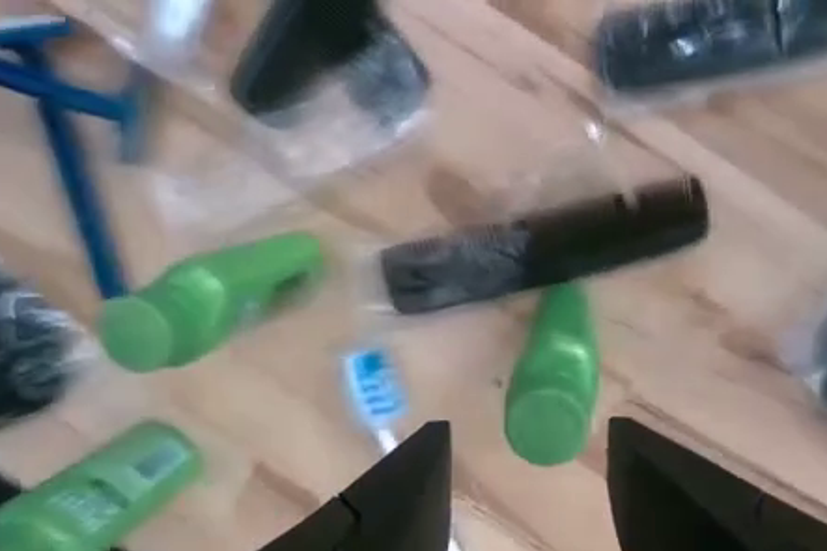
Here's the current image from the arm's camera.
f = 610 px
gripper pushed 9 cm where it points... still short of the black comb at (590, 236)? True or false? true
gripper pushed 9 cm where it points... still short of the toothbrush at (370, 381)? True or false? true
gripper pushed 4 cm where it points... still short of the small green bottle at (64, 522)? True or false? true
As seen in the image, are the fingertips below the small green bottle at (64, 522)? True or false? False.
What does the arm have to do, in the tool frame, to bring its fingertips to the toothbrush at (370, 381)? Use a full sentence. In the end effector's own frame, reaching the toothbrush at (370, 381) takes a move of 57 mm to the left, 52 mm down and 137 mm forward.
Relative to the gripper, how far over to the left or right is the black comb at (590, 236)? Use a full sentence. Centering the tool tip on the black comb at (590, 236) calls for a sideways translation of 32 mm to the right.
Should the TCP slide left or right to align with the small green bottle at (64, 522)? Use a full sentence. The small green bottle at (64, 522) lies to the gripper's left.
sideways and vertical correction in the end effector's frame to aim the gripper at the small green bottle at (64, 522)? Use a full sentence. To center the small green bottle at (64, 522) on the tool axis, the gripper moves 164 mm to the left and 86 mm down.
